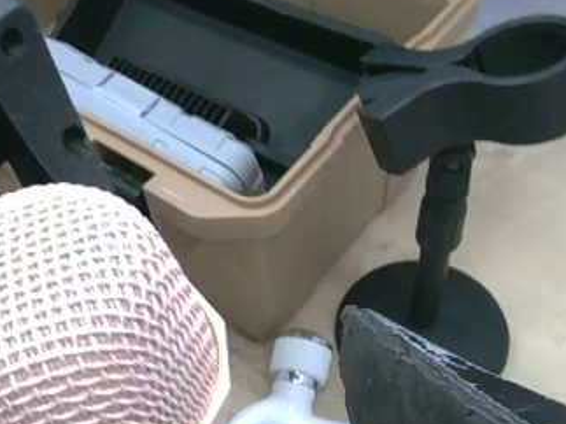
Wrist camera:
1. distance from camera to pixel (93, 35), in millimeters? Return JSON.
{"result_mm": 660}
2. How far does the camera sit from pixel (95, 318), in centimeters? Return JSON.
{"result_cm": 10.1}
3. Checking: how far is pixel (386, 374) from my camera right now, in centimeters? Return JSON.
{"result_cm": 13.0}
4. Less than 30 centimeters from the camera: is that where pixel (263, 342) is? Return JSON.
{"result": false}
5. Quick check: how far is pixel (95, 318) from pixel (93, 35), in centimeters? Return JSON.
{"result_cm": 60.1}
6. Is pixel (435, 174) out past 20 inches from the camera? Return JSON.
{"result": false}
